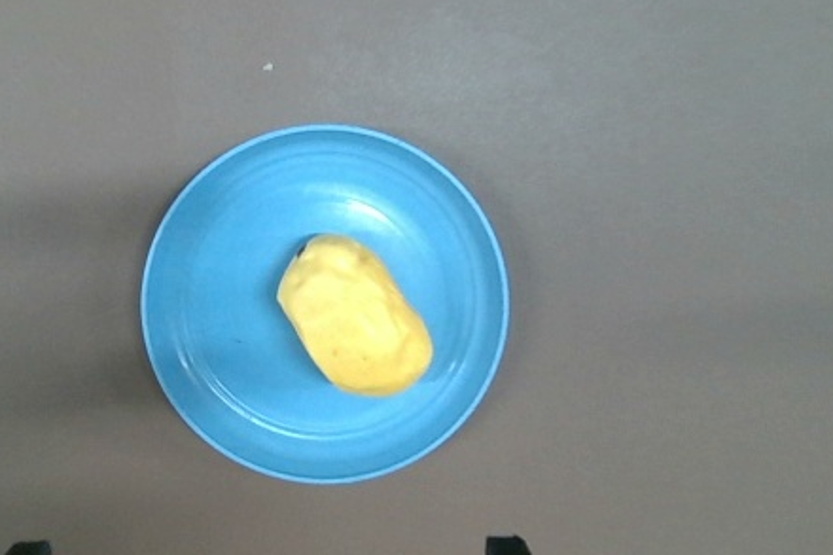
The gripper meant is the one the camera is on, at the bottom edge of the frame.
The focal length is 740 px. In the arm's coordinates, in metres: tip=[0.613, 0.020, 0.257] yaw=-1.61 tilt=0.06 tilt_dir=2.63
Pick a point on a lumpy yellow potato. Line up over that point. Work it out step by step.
Lumpy yellow potato: pixel (358, 328)
Where the gripper would land: (304, 334)
Error right in the picture ≈ 0.027 m
Error up in the picture ≈ 0.005 m
Picture right, in the arm's axes = (cos(yaw), sin(yaw)) = (cos(-1.61), sin(-1.61)) = (-0.039, -0.999)
Picture up, in the arm's axes = (-sin(yaw), cos(yaw)) = (0.999, -0.039)
Move = error right * picture right + error up * picture up = 0.027 * (-0.039, -0.999) + 0.005 * (0.999, -0.039) = (0.004, -0.027) m
Target = tip + move = (0.613, 0.020) + (0.004, -0.027) = (0.617, -0.007) m
Length of the move = sqrt(0.004^2 + (-0.027)^2) = 0.027 m
Already lined up (within 0.02 m)? 0.027 >= 0.02, so no
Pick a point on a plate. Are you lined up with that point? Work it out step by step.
Plate: pixel (235, 372)
Where the gripper would land: (304, 334)
Error right in the picture ≈ -0.041 m
Error up in the picture ≈ -0.032 m
Picture right, in the arm's axes = (cos(yaw), sin(yaw)) = (cos(-1.61), sin(-1.61)) = (-0.039, -0.999)
Picture up, in the arm's axes = (-sin(yaw), cos(yaw)) = (0.999, -0.039)
Move = error right * picture right + error up * picture up = -0.041 * (-0.039, -0.999) + (-0.032) * (0.999, -0.039) = (-0.030, 0.042) m
Target = tip + move = (0.613, 0.020) + (-0.030, 0.042) = (0.583, 0.062) m
Length of the move = sqrt((-0.030)^2 + 0.042^2) = 0.052 m
Lined up (within 0.02 m)? 0.052 >= 0.02, so no
